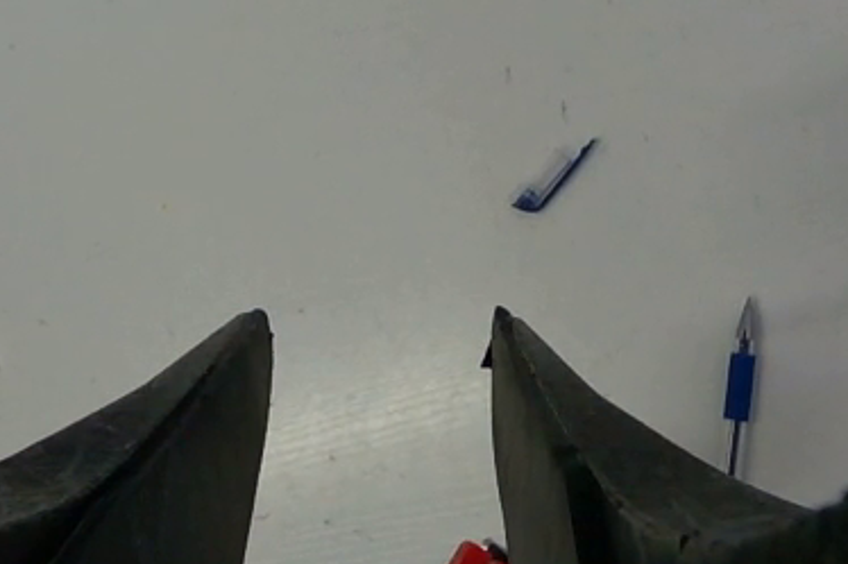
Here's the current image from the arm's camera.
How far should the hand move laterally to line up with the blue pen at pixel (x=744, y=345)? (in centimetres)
15.2 centimetres to the right
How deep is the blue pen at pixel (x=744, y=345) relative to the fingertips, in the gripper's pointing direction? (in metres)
0.129 metres
